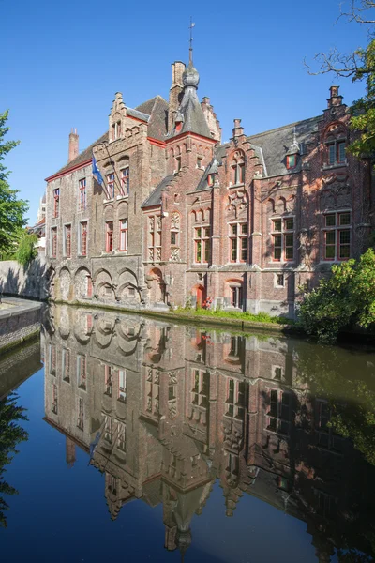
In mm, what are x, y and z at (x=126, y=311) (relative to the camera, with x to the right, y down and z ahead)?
(-4576, 2201, 28766)

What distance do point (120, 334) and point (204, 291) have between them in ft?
29.1

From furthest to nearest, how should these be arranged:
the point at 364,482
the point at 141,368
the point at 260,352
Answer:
the point at 260,352
the point at 141,368
the point at 364,482

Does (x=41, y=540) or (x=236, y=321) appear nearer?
(x=41, y=540)

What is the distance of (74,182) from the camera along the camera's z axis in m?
36.4

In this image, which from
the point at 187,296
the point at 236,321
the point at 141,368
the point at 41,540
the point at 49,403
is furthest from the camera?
the point at 187,296

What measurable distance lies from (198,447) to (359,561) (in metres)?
3.29

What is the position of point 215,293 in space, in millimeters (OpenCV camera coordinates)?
(1757, 745, 24531)

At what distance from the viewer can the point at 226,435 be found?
7465 millimetres

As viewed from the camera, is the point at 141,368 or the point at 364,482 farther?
the point at 141,368

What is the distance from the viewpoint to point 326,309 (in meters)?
15.8

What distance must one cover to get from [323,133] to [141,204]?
13.6 metres

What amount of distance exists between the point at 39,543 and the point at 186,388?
5.81 m

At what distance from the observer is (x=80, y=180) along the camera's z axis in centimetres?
3578

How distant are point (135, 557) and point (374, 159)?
58.9ft

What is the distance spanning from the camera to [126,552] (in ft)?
14.6

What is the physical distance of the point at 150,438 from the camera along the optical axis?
7.39m

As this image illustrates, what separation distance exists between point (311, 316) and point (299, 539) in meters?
13.3

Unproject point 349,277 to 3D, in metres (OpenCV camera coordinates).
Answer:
(6.34, -0.17, 15.14)

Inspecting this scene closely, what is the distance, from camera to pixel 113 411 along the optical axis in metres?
8.75

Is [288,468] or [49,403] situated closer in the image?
[288,468]

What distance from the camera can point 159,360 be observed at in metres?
13.1

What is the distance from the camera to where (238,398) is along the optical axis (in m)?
9.43
